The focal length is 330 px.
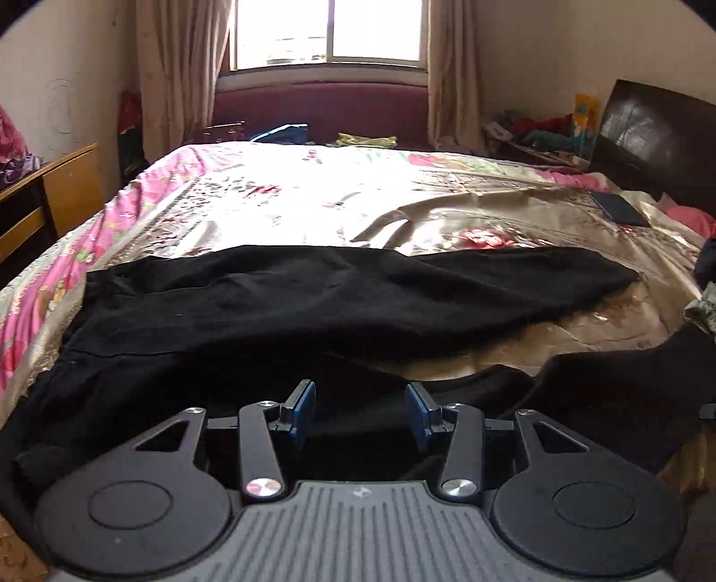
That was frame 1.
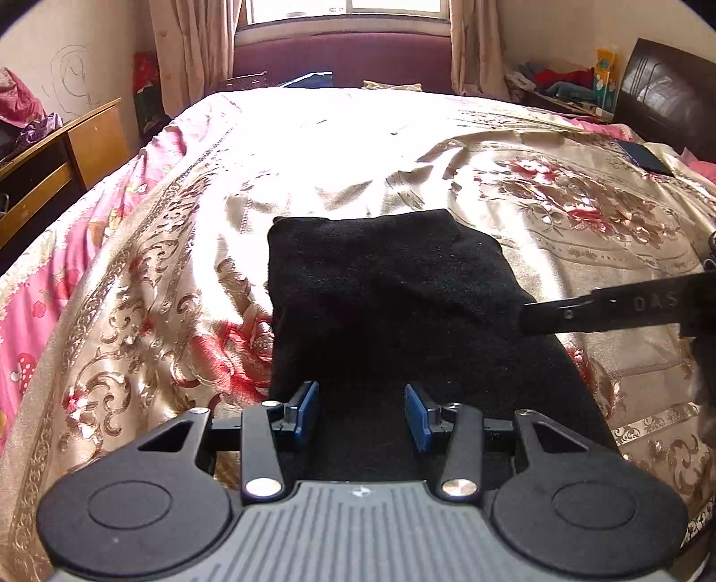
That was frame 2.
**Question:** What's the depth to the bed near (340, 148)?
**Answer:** 0.51 m

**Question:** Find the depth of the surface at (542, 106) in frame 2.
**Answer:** 1.46 m

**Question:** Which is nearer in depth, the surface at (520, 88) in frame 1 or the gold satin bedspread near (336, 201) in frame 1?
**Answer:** the gold satin bedspread near (336, 201) in frame 1

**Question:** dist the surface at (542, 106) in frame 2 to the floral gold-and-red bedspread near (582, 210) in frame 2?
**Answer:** 1.65 m

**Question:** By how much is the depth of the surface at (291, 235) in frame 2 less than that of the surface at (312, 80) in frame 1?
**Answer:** 1.55 m

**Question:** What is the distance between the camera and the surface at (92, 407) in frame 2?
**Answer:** 0.20 m

